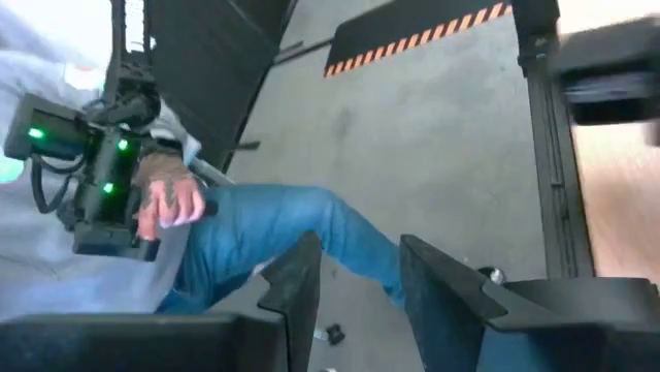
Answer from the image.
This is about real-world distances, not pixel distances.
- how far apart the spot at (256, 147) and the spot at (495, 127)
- 1.50 m
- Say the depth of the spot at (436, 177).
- 1.34 m
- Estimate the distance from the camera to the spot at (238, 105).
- 2.56 m
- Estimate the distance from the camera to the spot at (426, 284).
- 0.08 m
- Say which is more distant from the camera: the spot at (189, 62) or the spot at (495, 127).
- the spot at (189, 62)
